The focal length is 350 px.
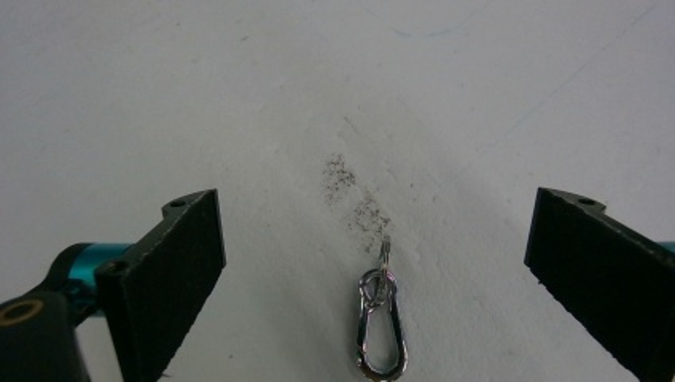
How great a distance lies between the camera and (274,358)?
6.08 inches

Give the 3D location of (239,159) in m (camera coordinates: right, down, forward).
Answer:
(-0.052, -0.016, 0.186)

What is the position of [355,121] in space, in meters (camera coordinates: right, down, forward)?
(0.010, -0.039, 0.194)

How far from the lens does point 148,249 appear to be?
6.9 cm

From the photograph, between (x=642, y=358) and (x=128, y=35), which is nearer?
(x=642, y=358)

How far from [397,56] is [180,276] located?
0.592 ft

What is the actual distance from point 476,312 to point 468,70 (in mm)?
138

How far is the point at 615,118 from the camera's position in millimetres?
198

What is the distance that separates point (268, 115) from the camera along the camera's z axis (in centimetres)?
19.5

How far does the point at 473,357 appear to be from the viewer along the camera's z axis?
0.155 m

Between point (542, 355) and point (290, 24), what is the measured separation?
0.225 metres

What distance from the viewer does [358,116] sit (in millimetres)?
195

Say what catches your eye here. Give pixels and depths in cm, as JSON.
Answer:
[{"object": "small metal clip", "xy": [379, 327], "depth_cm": 15.9}]

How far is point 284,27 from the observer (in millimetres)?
216

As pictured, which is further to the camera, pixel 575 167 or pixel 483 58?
pixel 483 58

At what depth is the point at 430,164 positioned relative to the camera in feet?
0.612

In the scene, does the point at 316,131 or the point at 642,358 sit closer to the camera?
the point at 642,358

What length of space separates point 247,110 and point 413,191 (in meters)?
0.102
